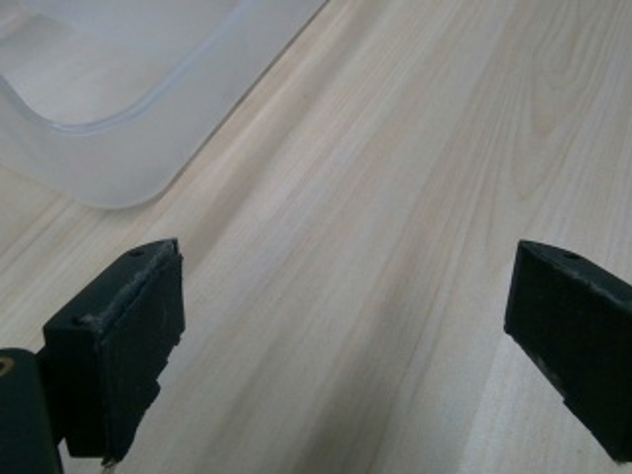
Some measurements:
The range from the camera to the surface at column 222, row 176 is 0.174 meters.
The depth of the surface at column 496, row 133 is 0.200 meters.
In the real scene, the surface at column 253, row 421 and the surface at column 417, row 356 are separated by 0.057 meters, point to point.
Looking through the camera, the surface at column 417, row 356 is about 0.142 meters away.
